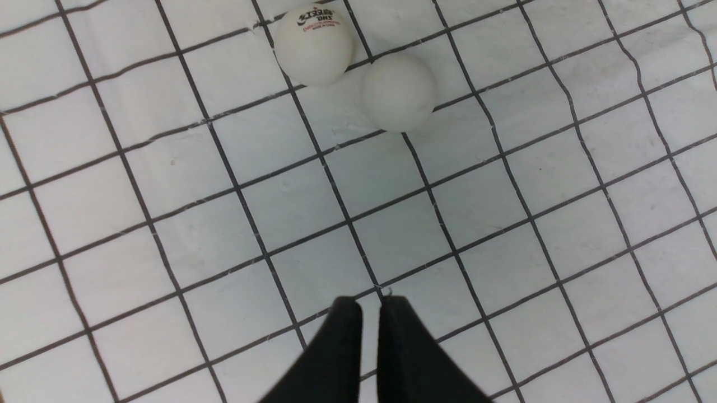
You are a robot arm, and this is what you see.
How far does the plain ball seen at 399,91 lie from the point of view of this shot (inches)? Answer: Around 9.8 in.
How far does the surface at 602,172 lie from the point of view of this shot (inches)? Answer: Around 11.4 in.
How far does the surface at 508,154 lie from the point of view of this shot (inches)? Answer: Around 11.2 in.
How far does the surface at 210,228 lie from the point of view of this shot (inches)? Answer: Around 10.3 in.
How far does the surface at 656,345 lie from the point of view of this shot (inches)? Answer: Around 11.2 in.
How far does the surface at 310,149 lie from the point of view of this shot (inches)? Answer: Around 10.7 in.
